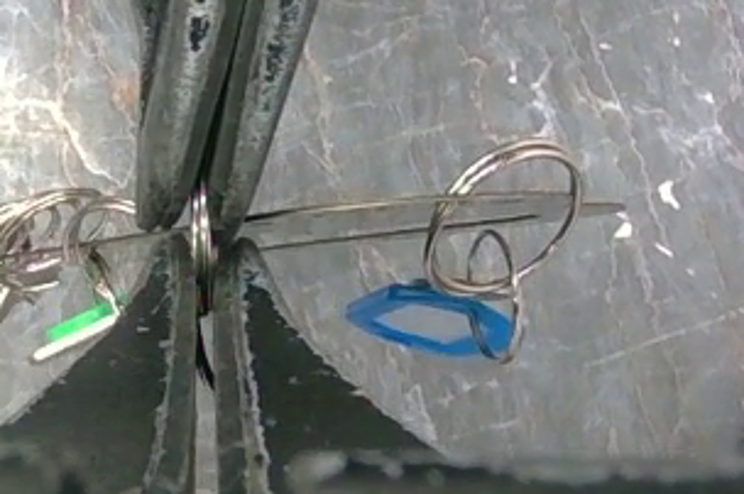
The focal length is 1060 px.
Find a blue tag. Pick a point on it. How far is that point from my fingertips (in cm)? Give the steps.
Where the fingertips would meet: pixel (208, 259), depth ~ 15.0 cm
Blue tag: pixel (387, 302), depth ~ 38.2 cm
Ahead = object depth - fingertip depth = 38.2 - 15.0 = 23.2 cm
Right of the fingertips ~ 6.2 cm
Down from the fingertips ~ 4.1 cm
Distance = sqrt(ahead**2 + right**2 + down**2) = sqrt(23.2**2 + 6.2**2 + 4.1**2) = 24.4 cm
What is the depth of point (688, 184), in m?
0.42
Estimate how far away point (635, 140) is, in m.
0.42
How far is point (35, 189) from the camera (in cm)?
38.0
